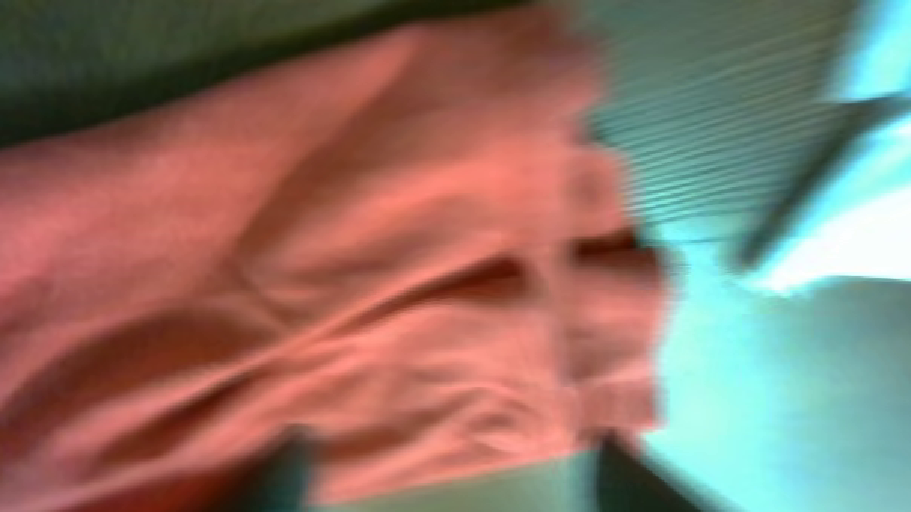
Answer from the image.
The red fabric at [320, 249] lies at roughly 160 mm from the camera.
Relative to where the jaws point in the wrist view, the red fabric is 11 mm up.
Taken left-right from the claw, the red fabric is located 42 mm to the left.
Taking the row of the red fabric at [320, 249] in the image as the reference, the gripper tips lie below it.
